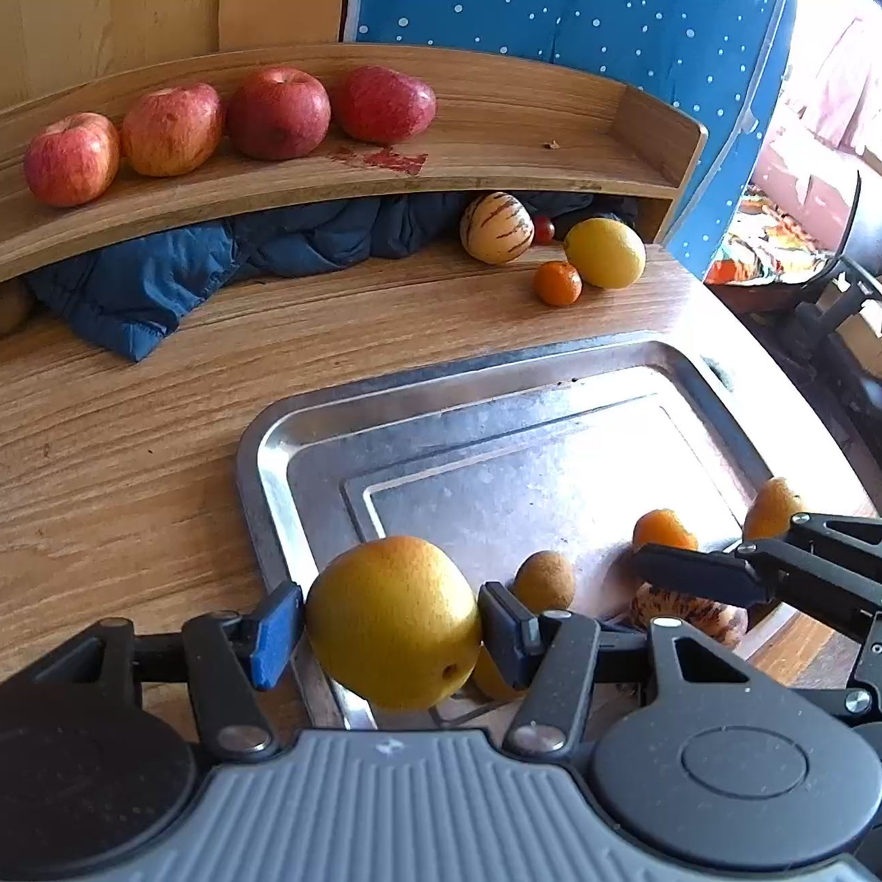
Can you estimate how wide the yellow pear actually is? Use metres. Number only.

0.046

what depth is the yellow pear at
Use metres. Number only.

0.122

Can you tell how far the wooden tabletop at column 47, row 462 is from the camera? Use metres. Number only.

0.215

